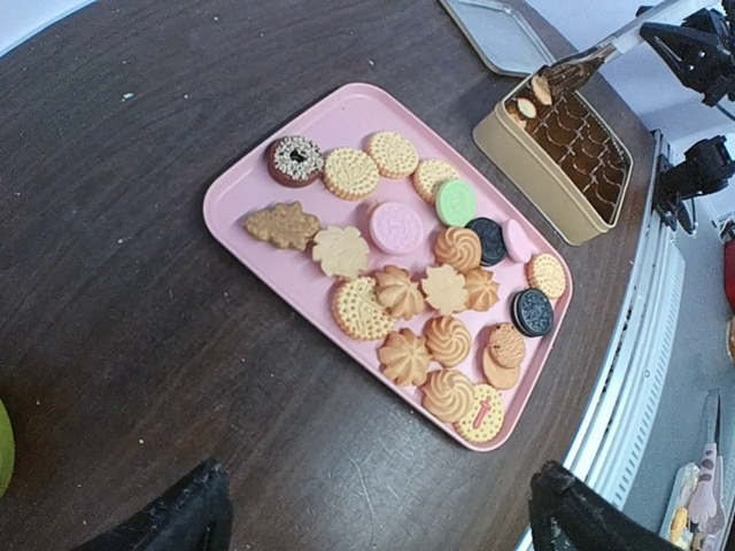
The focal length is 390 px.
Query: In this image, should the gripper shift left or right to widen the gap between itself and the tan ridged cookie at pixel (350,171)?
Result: right
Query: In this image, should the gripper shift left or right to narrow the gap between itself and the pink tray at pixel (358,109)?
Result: left
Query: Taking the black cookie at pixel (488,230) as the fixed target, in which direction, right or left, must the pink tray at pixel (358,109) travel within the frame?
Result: right
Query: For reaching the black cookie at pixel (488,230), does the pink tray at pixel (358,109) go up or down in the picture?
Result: down
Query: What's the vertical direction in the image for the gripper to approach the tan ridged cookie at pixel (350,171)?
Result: up
